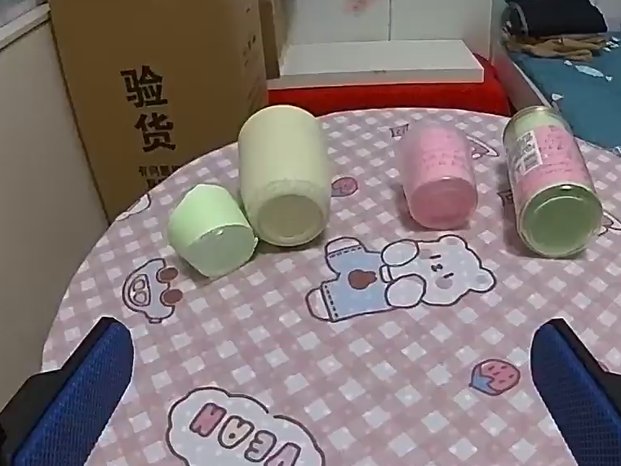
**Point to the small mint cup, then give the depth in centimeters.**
(210, 240), 35 cm

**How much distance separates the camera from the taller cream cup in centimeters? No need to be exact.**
~36 cm

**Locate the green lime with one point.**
I don't see the green lime anywhere in the frame.

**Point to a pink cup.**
(438, 179)

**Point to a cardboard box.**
(160, 82)

